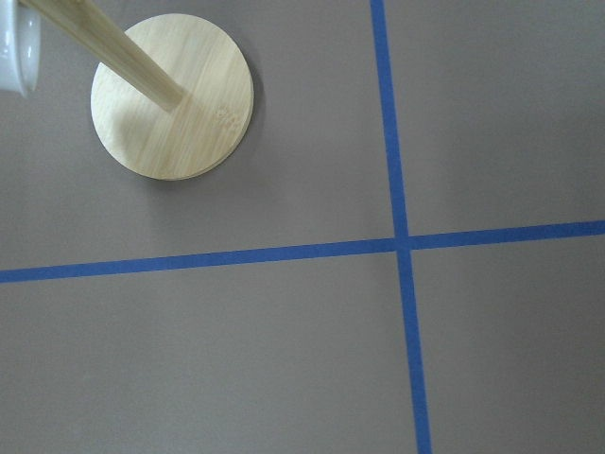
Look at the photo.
[request] Distance of the point at (305, 420) relative to the point at (225, 183)?
[A] 12.3 cm [B] 18.5 cm [C] 27.7 cm
[reply] B
[request] What is the distance between the point at (32, 163) and the point at (449, 45), measured point to point?
[A] 17.3 cm [B] 33.8 cm [C] 8.8 cm
[reply] B
[request] What's the camera's distance to the point at (32, 163)?
[A] 35.6 cm [B] 71.1 cm [C] 17.8 cm
[reply] A
